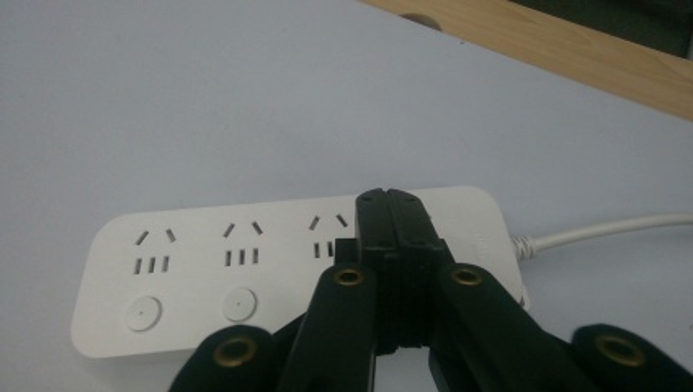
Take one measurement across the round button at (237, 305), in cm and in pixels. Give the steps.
Physical size ≈ 1.5 cm
Opposite edges: (223, 305), (255, 305)
Apparent size = 255 − 223 = 32 px
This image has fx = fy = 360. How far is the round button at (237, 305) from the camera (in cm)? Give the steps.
Distance from the camera = focal length × physical size ÷ apparent size = 360 × 1.5 ÷ 32 = 16.9 cm
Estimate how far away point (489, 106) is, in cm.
25.2
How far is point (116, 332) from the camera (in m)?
0.152
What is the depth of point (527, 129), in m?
0.244
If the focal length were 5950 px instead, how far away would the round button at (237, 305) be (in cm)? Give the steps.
Distance from the camera = focal length × physical size ÷ apparent size = 5950 × 1.5 ÷ 32 = 278.9 cm
